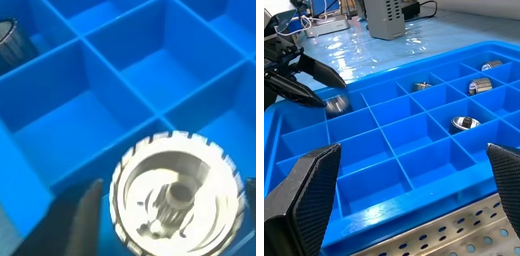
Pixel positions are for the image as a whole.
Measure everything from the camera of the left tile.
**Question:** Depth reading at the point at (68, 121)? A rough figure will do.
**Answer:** By my estimate, the point at (68, 121) is 0.18 metres from the camera.

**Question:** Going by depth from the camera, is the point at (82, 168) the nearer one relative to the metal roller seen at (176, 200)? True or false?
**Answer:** false

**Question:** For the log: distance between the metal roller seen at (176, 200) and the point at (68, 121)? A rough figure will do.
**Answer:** The real-world distance between the metal roller seen at (176, 200) and the point at (68, 121) is approximately 0.10 metres.

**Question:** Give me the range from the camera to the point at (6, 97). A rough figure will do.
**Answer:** Seen from the camera, the point at (6, 97) lies at a depth of 0.16 metres.

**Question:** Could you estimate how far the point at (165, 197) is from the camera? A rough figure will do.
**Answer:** The point at (165, 197) sits 0.10 metres from the camera.

